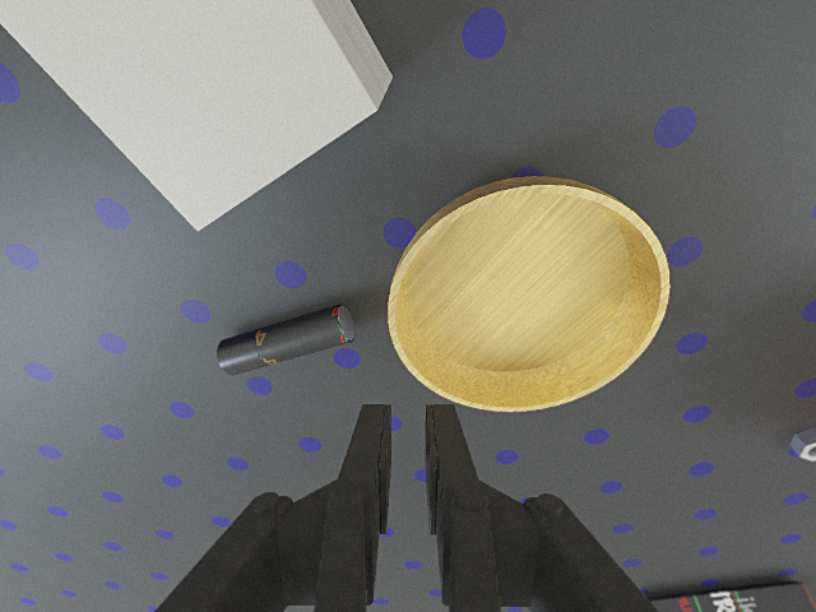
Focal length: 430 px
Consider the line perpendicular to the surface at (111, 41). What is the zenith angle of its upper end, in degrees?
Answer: roughly 0 degrees
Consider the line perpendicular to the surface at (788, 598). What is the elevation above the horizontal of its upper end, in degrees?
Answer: roughly 25 degrees
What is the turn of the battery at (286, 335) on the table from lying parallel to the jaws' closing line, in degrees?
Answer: roughly 21 degrees
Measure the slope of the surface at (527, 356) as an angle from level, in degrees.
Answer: roughly 0 degrees
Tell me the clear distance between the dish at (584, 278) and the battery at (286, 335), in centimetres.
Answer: roughly 1.7cm
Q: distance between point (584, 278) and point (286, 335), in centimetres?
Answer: roughly 10.5cm
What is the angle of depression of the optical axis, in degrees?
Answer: roughly 55 degrees
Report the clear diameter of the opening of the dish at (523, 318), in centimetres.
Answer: roughly 8.2cm
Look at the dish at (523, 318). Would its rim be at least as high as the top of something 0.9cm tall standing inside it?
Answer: yep
